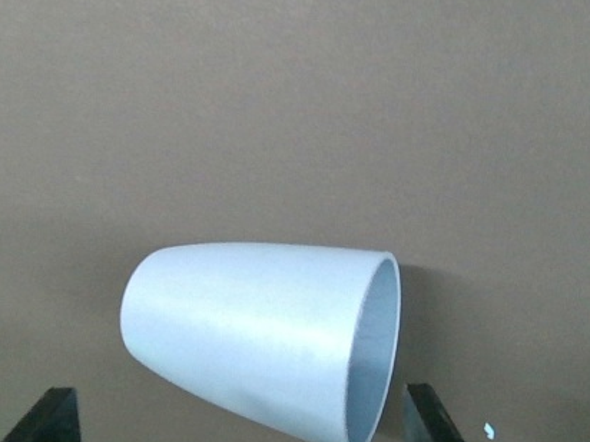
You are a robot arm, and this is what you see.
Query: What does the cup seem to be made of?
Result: Probably plastic.
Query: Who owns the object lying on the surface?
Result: Can't tell from the photo.
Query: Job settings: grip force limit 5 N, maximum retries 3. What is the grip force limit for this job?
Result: 5 N
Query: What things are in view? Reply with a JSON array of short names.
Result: ["pale blue-white cup", "two dark gripper fingertips", "small pale fleck", "grey-brown surface"]
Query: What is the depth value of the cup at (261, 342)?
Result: 19.7 cm
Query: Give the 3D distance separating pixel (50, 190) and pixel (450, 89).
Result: 21.7 cm
